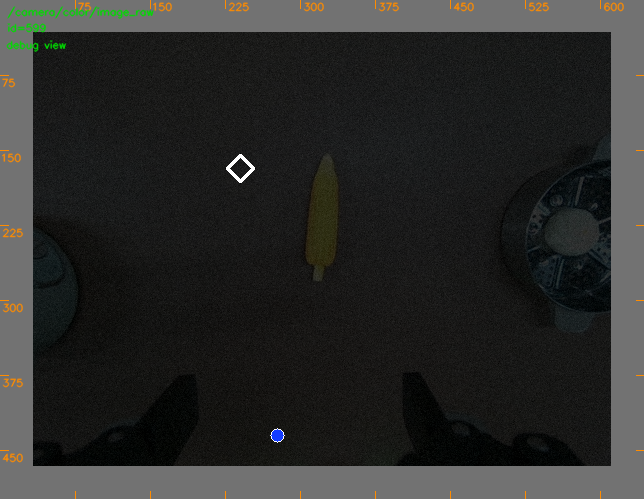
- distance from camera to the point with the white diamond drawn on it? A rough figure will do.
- roughly 59 cm
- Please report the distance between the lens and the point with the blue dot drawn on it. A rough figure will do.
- roughly 67 cm
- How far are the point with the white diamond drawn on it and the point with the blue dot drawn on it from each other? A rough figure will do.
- roughly 51 cm
